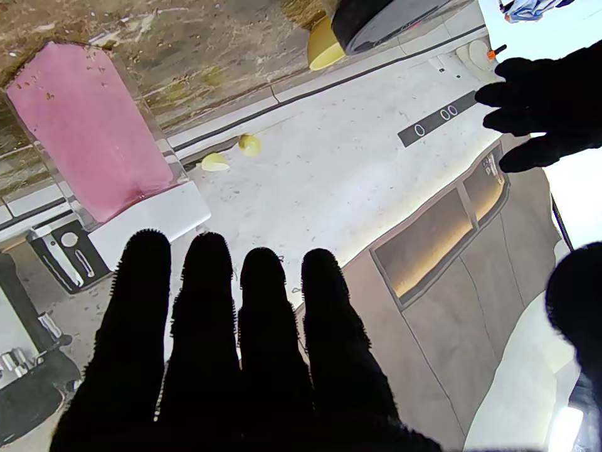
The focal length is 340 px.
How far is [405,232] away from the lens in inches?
30.14

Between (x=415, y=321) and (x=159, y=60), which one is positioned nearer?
(x=159, y=60)

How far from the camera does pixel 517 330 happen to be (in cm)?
90.2

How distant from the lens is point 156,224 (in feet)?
0.702

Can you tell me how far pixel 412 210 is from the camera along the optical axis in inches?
28.60

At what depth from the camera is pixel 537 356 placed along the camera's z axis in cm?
89.5

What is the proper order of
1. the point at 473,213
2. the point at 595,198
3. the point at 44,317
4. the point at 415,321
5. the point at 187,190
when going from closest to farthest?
the point at 187,190 < the point at 44,317 < the point at 415,321 < the point at 473,213 < the point at 595,198

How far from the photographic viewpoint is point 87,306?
0.439m

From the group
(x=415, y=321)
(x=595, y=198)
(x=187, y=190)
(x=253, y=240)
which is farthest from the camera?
(x=595, y=198)

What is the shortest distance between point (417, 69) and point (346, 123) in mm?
296

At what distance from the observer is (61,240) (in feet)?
1.475

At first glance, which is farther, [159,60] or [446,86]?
[446,86]

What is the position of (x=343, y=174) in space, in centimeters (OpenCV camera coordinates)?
(8.2, -10.1, 67.8)

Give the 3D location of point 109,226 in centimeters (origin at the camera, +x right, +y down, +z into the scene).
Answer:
(-12.0, 0.0, 20.7)

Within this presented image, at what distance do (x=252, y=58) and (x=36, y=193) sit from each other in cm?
33.6

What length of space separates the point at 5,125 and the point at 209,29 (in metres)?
0.170

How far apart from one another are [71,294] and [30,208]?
0.422 feet

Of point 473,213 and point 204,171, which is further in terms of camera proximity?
point 473,213

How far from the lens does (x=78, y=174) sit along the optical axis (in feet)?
0.658

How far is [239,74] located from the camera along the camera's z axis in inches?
16.67

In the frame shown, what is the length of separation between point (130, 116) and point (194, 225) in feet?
0.281

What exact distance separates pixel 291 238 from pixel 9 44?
0.459 meters

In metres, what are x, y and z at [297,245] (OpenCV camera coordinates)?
(-0.007, 0.033, 0.591)
